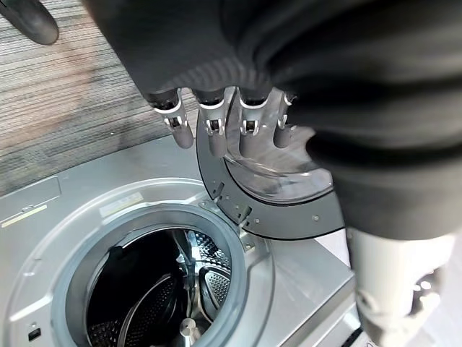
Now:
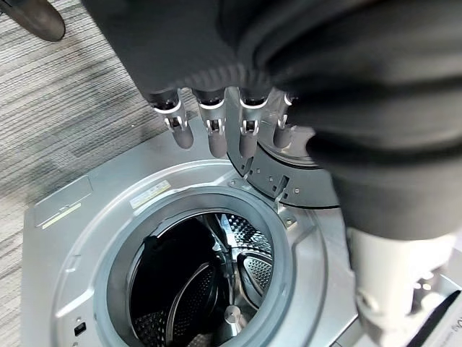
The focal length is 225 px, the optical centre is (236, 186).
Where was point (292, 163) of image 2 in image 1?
[256, 196]
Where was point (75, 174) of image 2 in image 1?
[43, 173]
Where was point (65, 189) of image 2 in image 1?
[31, 187]
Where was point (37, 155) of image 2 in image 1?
[7, 150]
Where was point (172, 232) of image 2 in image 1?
[138, 243]
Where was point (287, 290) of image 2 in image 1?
[238, 309]
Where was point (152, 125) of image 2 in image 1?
[132, 135]
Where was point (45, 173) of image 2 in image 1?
[12, 168]
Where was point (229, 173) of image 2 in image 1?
[201, 193]
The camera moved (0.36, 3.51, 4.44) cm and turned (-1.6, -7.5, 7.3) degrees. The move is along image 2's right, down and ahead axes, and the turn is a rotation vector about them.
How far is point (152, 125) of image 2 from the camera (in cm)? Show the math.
Match in image 1: (132, 135)
Lens distortion: small
Corrected for the turn = (132, 135) rotated by (1.6, 7.5, -7.3) degrees = (160, 142)
Parallax in y = 142 - 125 = 17 px
Pixels from centre = 142 - 186 = -44 px
Depth = (focal length * move down - pixels from centre * move ahead) / parallax = (225 * 3.51 - (-44) * 4.44) / 17 = (789.75 - (-195.36)) / 17 = 985.11 / 17 = 57.9 cm
